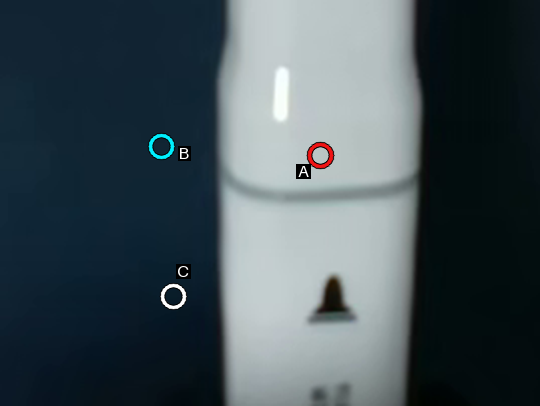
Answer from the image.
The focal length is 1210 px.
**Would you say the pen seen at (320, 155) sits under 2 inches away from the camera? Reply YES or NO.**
NO

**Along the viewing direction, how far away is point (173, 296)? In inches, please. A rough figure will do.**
Looks like 7 inches.

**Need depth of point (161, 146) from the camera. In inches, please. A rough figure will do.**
About 6 inches.

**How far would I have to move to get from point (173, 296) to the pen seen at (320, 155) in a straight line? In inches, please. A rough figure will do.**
I get 3 inches.

